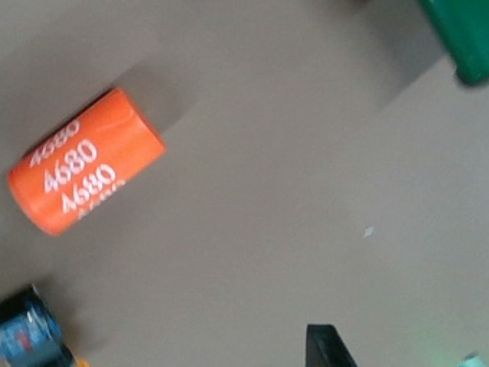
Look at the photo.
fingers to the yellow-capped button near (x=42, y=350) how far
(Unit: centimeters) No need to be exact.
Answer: About 22cm
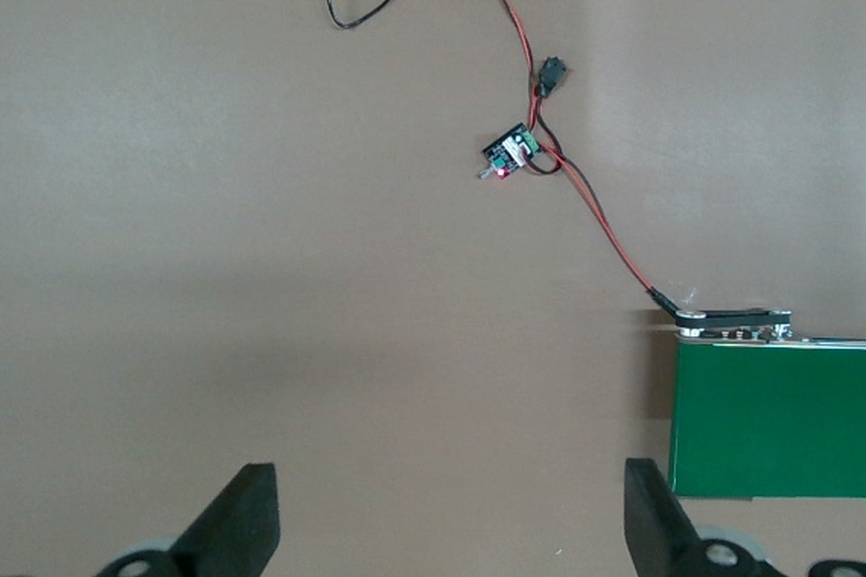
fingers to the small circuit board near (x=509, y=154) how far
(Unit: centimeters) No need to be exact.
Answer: About 45cm
